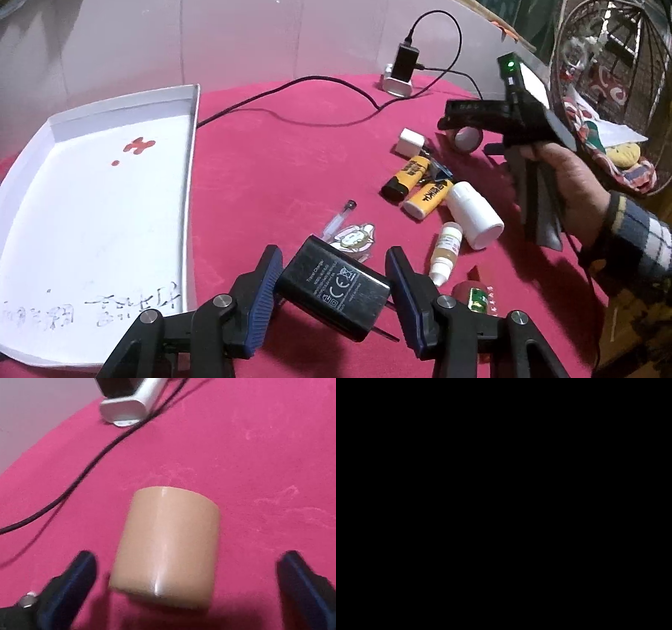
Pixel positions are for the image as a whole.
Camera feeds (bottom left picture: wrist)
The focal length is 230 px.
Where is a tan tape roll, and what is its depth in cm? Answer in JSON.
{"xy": [167, 547], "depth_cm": 8.8}
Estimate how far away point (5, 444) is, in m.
0.24
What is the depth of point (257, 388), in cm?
21.5
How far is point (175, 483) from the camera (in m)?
0.17
